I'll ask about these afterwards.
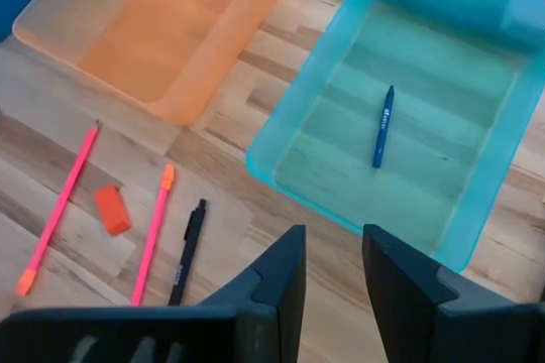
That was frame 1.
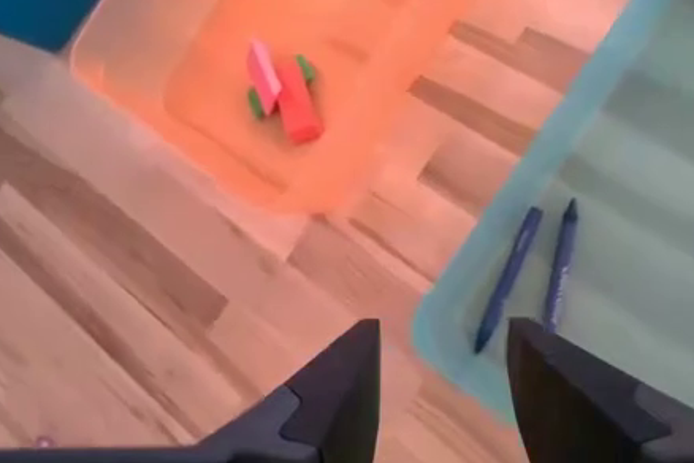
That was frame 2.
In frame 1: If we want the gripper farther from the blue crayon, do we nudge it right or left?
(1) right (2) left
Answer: 2
